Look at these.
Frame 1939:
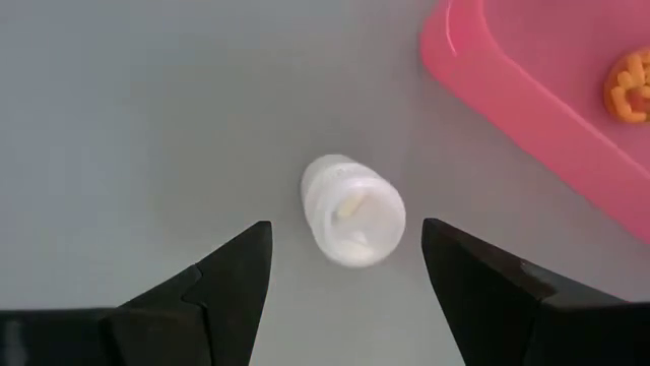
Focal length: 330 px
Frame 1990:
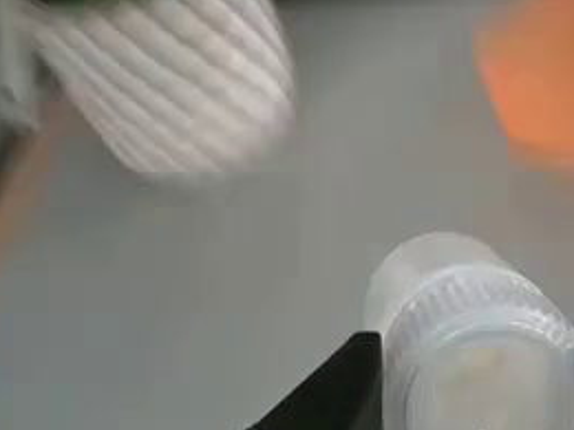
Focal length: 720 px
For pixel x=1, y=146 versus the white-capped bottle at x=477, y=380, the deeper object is pixel x=1, y=146.
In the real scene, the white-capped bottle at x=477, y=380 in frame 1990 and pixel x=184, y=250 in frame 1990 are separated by 317 mm, point to point.
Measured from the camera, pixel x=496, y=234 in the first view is 171 mm away.
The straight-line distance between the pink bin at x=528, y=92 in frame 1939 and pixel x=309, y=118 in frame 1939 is 97 mm.
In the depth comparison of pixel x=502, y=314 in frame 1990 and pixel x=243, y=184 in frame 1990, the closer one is pixel x=502, y=314 in frame 1990.
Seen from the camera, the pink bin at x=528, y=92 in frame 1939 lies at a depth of 142 mm.
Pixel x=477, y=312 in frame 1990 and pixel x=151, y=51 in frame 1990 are 324 mm apart.
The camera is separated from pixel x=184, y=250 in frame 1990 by 399 mm.
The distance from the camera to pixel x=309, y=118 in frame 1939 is 150 mm.
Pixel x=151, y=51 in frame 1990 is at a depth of 388 mm.
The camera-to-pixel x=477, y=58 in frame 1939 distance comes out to 142 mm.
